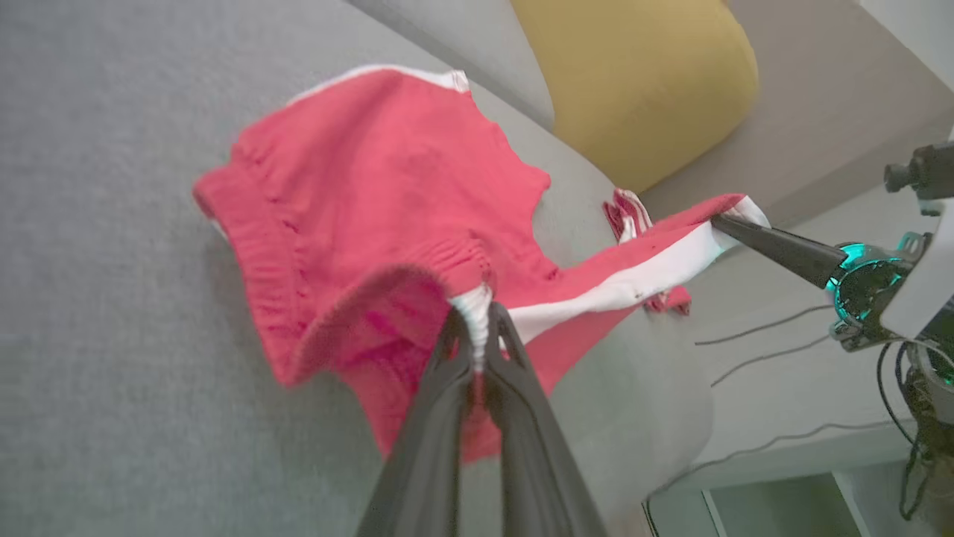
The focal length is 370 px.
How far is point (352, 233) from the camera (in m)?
0.192
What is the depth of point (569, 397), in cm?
28.8
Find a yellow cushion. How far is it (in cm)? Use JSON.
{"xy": [647, 60], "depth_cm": 66.9}
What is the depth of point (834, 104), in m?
0.698
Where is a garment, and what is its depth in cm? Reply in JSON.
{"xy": [369, 200], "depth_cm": 21.0}
